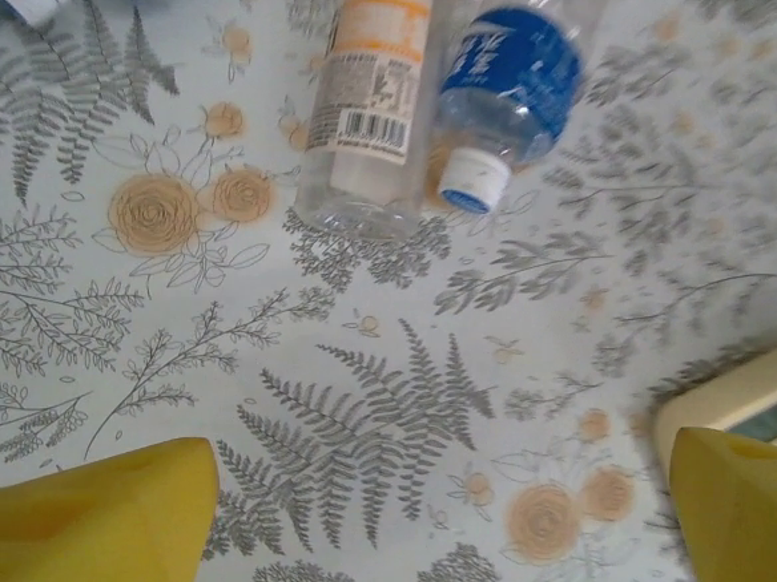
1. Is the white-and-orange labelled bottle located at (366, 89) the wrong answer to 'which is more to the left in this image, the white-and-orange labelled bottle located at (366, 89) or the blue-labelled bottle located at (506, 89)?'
No.
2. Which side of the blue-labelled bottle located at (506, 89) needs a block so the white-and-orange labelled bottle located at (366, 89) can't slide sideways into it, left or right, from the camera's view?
Left.
